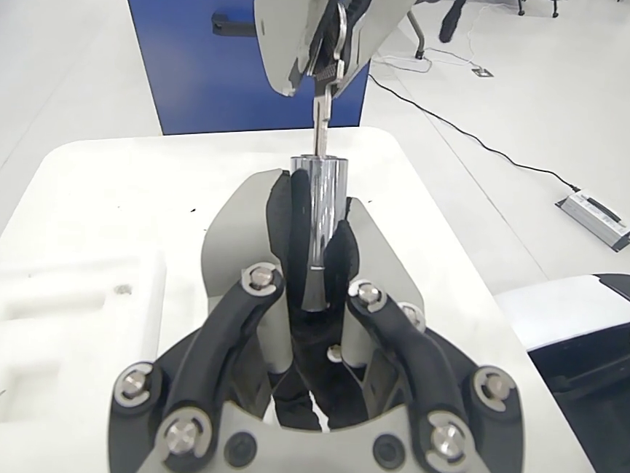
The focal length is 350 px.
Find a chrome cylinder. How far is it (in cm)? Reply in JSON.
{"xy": [325, 170], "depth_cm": 11.6}
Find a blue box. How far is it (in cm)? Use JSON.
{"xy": [193, 2], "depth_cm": 54.0}
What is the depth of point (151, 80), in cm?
62.4
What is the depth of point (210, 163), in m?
0.564
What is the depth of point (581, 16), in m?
3.724
